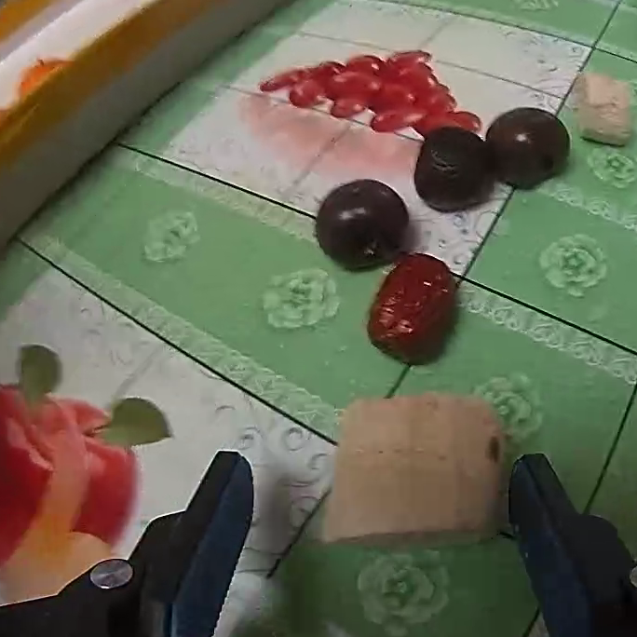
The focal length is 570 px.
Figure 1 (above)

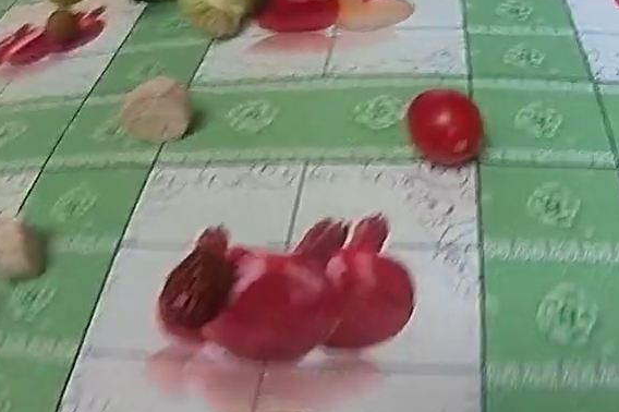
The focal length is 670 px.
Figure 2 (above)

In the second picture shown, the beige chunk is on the left.
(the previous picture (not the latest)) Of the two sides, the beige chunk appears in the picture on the right.
